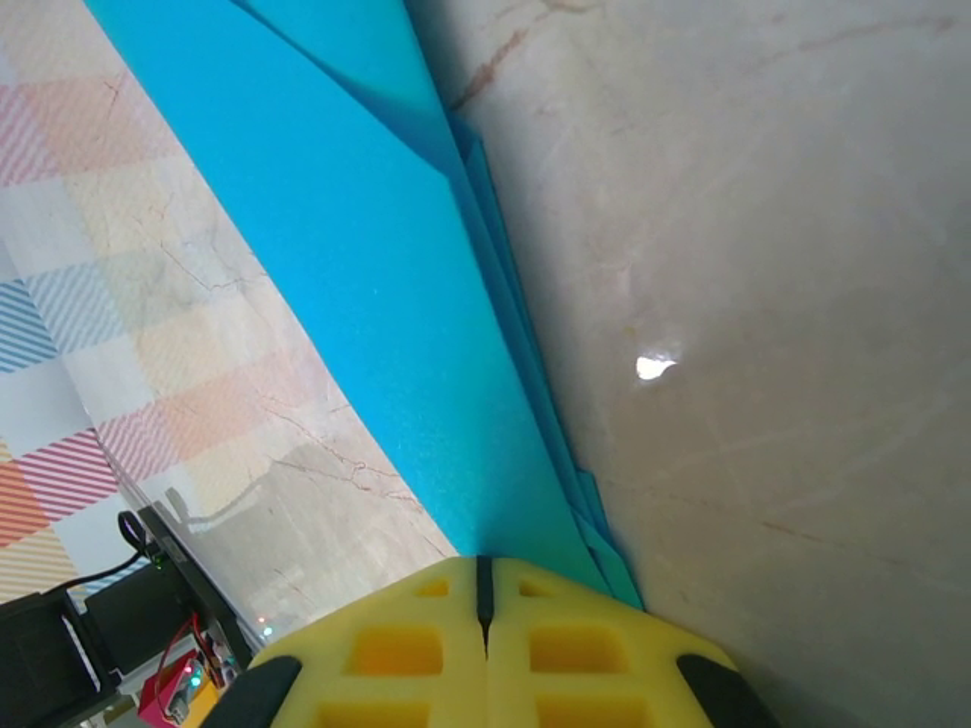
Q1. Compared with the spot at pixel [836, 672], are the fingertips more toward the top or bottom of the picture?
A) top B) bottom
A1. A

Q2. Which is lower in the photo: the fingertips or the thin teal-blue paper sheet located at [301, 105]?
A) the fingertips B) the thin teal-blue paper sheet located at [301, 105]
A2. A

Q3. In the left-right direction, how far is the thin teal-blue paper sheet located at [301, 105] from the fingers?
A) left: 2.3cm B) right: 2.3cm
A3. A

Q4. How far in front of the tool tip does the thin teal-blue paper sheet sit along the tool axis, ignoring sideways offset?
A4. 1.0cm

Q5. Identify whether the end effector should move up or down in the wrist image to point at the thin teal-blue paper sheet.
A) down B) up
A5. B

